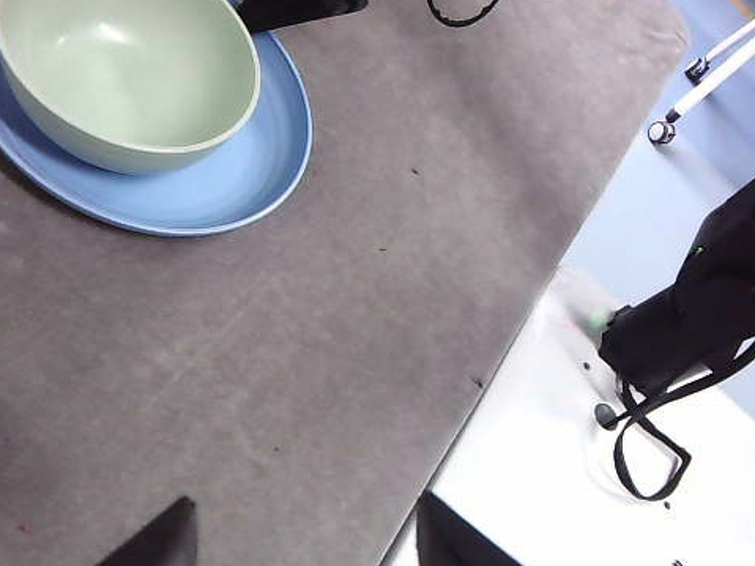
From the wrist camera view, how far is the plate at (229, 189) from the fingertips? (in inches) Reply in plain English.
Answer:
Roughly 13.2 inches.
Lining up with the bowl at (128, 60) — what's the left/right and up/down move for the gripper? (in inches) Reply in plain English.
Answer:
It needs 4.4 inches to the left and 3.1 inches up.
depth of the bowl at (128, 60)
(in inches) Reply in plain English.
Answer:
Maybe 17.2 inches.
